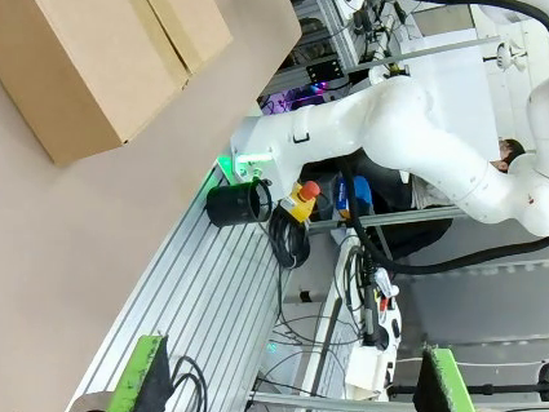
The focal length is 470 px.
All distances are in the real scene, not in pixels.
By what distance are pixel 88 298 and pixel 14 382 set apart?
0.120 m

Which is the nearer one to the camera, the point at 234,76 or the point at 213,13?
the point at 213,13

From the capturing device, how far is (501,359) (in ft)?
8.835

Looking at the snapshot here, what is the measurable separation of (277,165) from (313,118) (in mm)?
128

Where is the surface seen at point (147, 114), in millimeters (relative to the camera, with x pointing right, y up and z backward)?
(-115, 85, -412)

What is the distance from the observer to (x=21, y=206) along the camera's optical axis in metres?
0.395

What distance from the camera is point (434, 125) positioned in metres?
0.813

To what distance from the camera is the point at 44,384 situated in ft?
1.258

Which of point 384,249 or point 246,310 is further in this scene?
point 384,249

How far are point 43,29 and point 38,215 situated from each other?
0.584 ft

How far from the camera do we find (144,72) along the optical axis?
411 mm

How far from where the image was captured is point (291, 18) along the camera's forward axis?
987 mm

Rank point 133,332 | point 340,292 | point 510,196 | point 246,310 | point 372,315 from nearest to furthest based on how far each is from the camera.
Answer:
point 133,332 → point 510,196 → point 246,310 → point 340,292 → point 372,315

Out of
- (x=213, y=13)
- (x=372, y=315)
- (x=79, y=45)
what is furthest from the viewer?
(x=372, y=315)

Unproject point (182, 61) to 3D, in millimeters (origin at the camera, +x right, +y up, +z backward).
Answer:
(-94, 149, -461)

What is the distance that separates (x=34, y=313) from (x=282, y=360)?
0.741 m

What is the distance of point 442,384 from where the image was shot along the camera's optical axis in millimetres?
112

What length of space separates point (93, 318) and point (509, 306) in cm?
310.5

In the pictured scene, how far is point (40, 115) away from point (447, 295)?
3.241m

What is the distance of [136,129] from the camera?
1.304ft

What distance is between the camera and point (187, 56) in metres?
0.468

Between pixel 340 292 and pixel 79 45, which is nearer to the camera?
pixel 79 45

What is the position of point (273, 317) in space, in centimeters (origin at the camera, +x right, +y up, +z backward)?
(-0.3, -25.2, -104.6)
